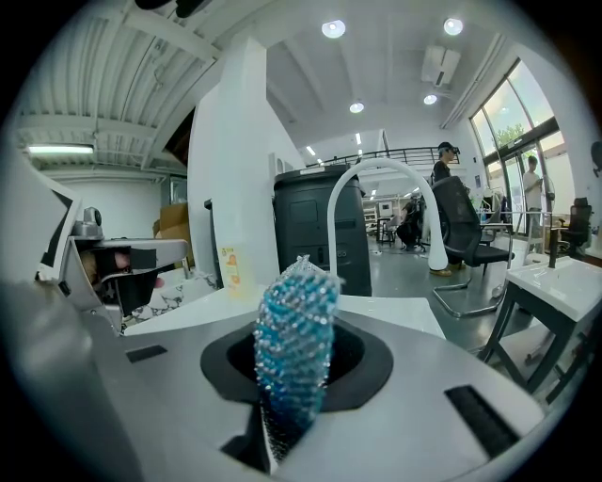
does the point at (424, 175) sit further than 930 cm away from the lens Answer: no
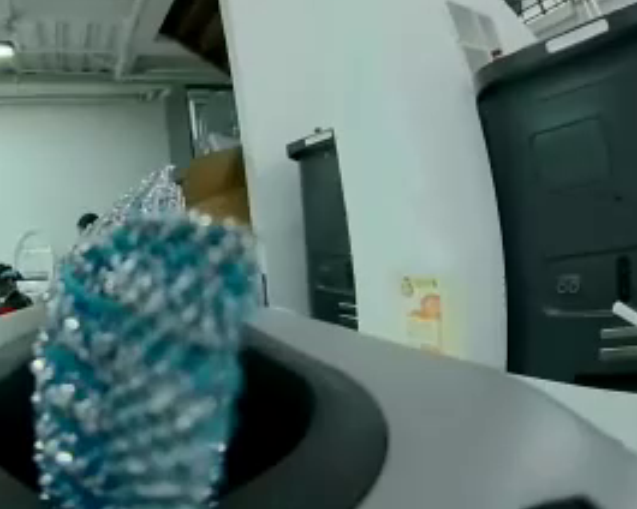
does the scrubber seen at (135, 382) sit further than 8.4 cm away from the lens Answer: no
